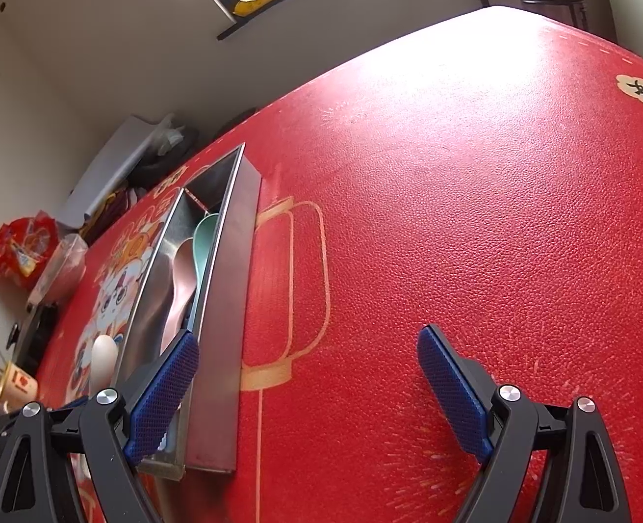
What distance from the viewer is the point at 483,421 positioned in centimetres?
6.4

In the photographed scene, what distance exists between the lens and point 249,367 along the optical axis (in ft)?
0.541

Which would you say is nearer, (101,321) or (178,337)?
(178,337)

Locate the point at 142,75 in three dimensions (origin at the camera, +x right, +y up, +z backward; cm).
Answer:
(-74.3, 78.1, -93.2)

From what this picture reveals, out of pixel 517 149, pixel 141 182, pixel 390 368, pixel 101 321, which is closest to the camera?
pixel 390 368

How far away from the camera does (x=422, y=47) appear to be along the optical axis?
0.320 metres

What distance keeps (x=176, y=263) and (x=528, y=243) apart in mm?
260

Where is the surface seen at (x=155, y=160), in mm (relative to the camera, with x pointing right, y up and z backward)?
(-621, 380, -971)

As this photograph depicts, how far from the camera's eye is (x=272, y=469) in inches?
4.69

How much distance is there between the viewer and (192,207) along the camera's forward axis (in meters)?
0.308

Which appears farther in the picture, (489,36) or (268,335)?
(489,36)

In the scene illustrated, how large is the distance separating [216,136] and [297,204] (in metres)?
1.064

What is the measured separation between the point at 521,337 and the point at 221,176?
0.297 m

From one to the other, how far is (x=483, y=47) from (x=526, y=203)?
10.06 inches

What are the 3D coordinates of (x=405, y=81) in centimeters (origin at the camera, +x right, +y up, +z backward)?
(9.3, 19.2, -27.7)

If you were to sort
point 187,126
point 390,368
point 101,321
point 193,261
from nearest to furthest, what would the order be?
1. point 390,368
2. point 193,261
3. point 101,321
4. point 187,126

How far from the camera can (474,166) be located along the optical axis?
0.165 meters

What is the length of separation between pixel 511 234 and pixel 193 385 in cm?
16.8

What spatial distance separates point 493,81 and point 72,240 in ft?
2.692

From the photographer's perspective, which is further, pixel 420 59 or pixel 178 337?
pixel 420 59

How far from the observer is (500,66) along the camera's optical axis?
211 mm

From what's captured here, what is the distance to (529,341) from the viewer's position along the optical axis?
9.8 cm

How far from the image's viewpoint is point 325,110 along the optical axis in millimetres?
331
